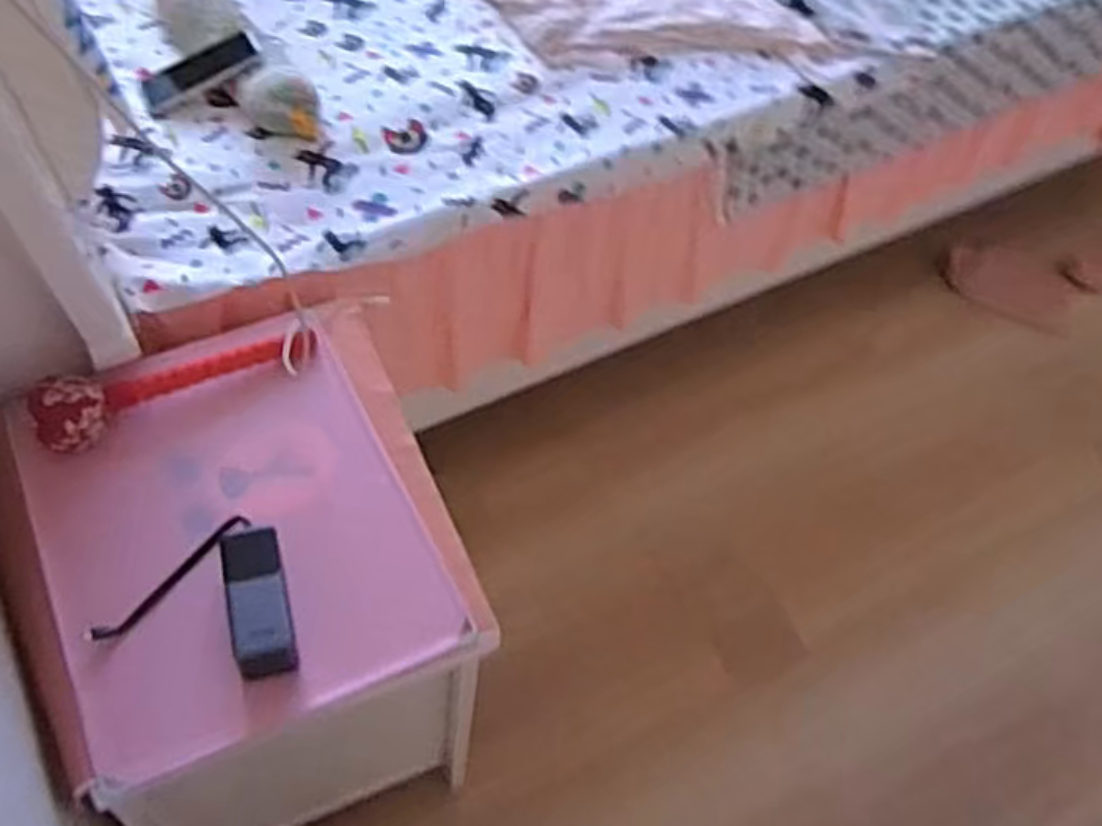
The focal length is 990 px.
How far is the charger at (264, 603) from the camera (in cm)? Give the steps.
Edges: (244, 524), (268, 679)
True span ≈ 14.1 cm
Apparent span = √((268 − 244)² + (679 − 524)²) = 157 px
Distance from the camera = focal length × true span / apparent span = 990 × 14.1 / 157 = 88.9 cm
